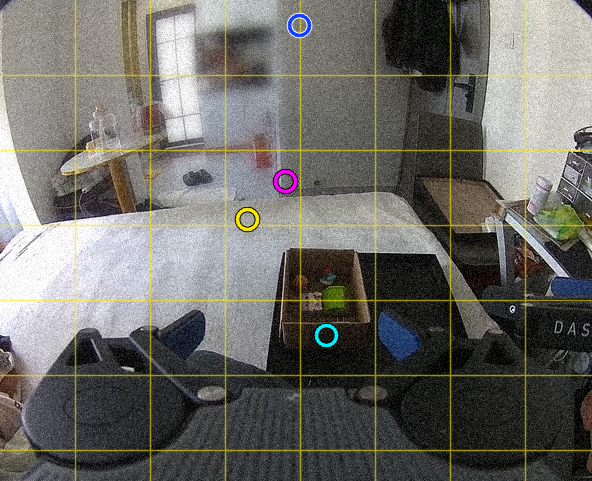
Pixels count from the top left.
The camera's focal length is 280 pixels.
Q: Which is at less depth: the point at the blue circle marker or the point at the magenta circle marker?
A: the point at the blue circle marker
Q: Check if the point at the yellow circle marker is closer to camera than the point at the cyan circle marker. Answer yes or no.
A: no
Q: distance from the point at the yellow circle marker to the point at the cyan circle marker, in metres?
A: roughly 0.548 m
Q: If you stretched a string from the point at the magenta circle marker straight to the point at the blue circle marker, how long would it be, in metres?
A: roughly 1.104 m
